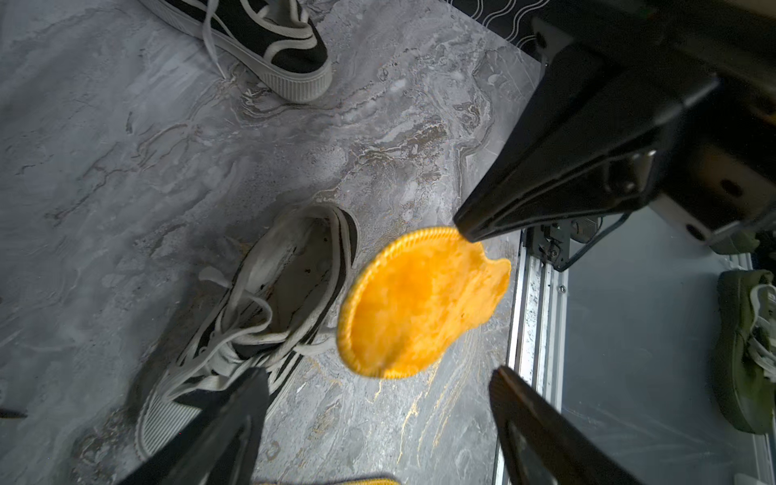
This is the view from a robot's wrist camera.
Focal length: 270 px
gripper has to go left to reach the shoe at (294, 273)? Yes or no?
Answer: yes
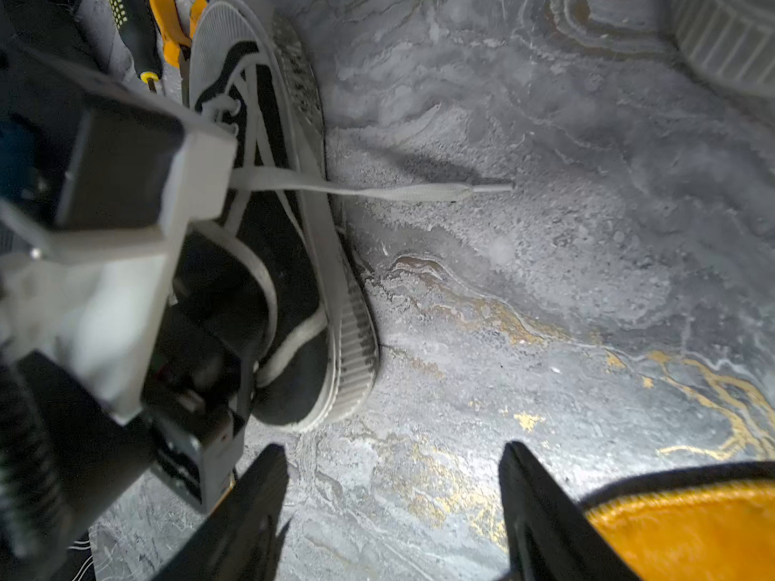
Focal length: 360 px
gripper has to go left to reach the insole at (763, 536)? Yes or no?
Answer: no
